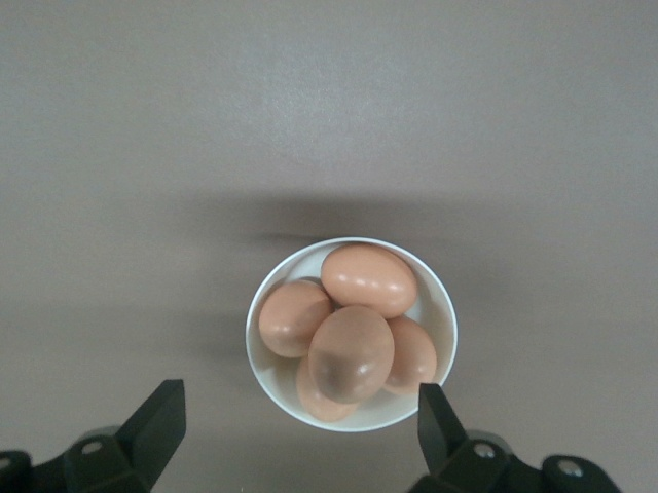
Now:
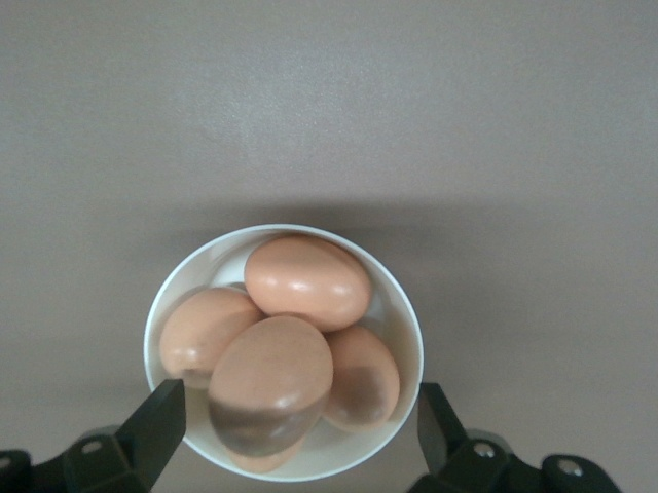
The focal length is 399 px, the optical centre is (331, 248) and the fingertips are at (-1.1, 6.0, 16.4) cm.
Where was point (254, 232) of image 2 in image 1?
[333, 242]
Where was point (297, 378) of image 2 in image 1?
[373, 351]
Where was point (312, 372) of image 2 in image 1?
[382, 347]
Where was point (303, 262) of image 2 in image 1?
[367, 265]
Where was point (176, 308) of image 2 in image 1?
[269, 296]
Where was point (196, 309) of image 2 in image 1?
[287, 298]
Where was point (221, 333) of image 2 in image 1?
[307, 316]
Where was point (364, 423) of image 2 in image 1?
[409, 389]
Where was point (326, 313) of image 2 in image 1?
[385, 305]
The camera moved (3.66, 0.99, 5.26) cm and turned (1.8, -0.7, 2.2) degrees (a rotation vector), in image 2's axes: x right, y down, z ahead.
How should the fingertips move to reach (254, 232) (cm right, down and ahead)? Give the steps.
Same point in image 1: (333, 242)
Lens distortion: small
Without the rotation = (333, 242) rotated by (-1.8, 0.7, -2.2) degrees = (338, 254)
Shift in x = 338 − 254 = 84 px
Pixels from centre = 338 − 331 = 7 px
Depth = (focal length × move right − pixels from centre × move ahead) ÷ shift = (399 × 3.66 − 7 × 5.26) ÷ 84 = (1460.34 − 36.82) ÷ 84 = 1423.52 ÷ 84 = 16.9 cm
Right of the camera = (x − centre x) × depth ÷ focal length = (254 − 331) × 16.9 ÷ 399 = -3.3 cm
Down from the camera = (y − centre y) × depth ÷ focal length = (232 − 248) × 16.9 ÷ 399 = -0.7 cm
Offset = (right, down, depth) − fingertips = (-3.3, -0.7, 16.9) − (-1.1, 6.0, 16.4) = (-2.2, -6.7, 0.5) cm
If I closed now, would that point be between the fingertips? no
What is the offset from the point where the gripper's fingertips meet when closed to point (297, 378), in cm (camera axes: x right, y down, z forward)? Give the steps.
Same point in image 1: (373, 351)
Lens distortion: small
Without the rotation = (373, 351) rotated by (-1.8, 0.7, -2.2) degrees = (383, 363)
Shift in x = 383 − 297 = 86 px
Pixels from centre = 383 − 331 = 52 px
Depth = (focal length × move right − pixels from centre × move ahead) ÷ shift = (399 × 3.66 − 52 × 5.26) ÷ 86 = (1460.34 − 273.52) ÷ 86 = 1186.82 ÷ 86 = 13.8 cm
Right of the camera = (x − centre x) × depth ÷ focal length = (297 − 331) × 13.8 ÷ 399 = -1.2 cm
Down from the camera = (y − centre y) × depth ÷ focal length = (378 − 248) × 13.8 ÷ 399 = 4.5 cm
Offset = (right, down, depth) − fingertips = (-1.2, 4.5, 13.8) − (-1.1, 6.0, 16.4) = (-0.1, -1.5, -2.6) cm
If I closed now, would that point be between the fingertips? maybe
